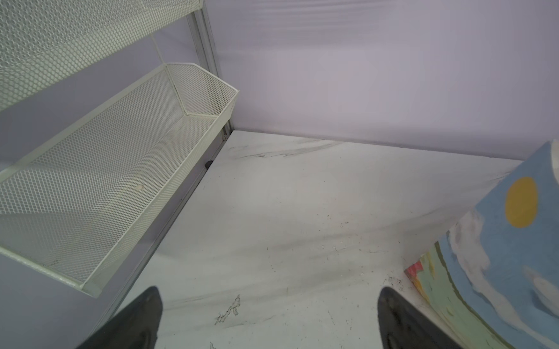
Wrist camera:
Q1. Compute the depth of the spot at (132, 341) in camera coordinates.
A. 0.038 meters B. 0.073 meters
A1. B.

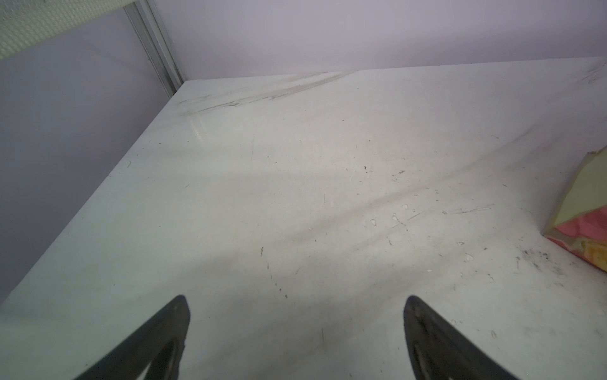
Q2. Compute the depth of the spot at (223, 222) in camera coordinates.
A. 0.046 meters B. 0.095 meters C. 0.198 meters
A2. C.

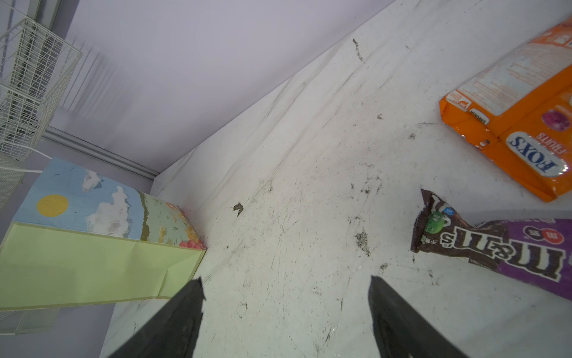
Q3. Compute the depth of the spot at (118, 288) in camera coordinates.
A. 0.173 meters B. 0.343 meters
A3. B.

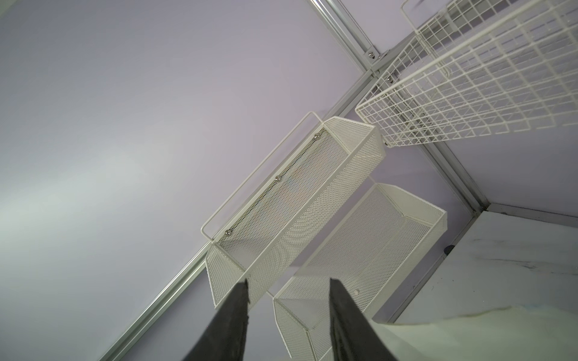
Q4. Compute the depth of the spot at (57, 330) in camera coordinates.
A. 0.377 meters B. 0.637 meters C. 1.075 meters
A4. A.

